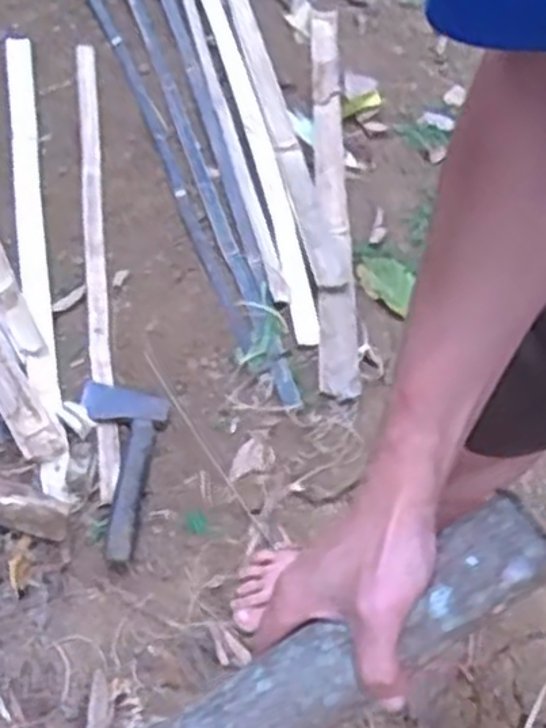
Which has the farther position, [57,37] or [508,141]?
[57,37]

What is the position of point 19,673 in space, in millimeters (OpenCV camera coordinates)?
(-309, 377, 1055)

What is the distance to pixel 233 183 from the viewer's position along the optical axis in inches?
61.10

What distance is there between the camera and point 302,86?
1.759m

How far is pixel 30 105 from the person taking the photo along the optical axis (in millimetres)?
1598

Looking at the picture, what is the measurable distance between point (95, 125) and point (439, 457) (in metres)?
1.262

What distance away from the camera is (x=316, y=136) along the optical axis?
1.662 meters

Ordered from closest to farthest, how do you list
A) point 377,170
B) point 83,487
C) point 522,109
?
1. point 522,109
2. point 83,487
3. point 377,170

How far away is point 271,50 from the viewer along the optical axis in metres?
1.823

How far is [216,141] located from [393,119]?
13.74 inches

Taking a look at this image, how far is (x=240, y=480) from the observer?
125.0cm

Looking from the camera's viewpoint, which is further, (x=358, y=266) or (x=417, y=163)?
(x=417, y=163)

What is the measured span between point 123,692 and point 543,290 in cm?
80.8

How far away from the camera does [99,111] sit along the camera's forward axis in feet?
5.249

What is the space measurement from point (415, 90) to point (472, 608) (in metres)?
1.491

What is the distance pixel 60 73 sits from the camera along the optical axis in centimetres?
165.2

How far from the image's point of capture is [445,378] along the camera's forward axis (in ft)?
1.579

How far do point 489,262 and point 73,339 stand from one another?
3.117 feet

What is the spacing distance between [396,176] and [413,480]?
1.223 metres

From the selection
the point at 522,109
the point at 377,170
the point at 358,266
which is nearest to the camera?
the point at 522,109

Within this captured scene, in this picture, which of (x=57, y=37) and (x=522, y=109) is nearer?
(x=522, y=109)

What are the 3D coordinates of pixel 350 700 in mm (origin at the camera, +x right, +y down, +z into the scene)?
(39, 177, 482)

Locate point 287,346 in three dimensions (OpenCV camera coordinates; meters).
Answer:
(0.018, -0.027, 1.373)
